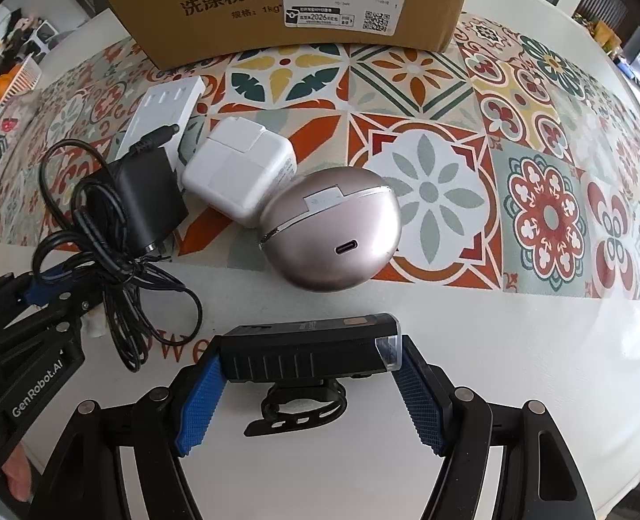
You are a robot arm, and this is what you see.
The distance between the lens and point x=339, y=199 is 10.7 centimetres.
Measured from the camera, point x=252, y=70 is 16.1 centimetres away.
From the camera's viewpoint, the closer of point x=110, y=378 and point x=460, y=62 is point x=110, y=378.
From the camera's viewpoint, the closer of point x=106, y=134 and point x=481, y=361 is point x=481, y=361.
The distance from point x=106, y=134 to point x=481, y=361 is 32.4 centimetres.
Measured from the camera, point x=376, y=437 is 11.8 centimetres away.
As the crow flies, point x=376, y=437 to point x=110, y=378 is 17.4 centimetres.
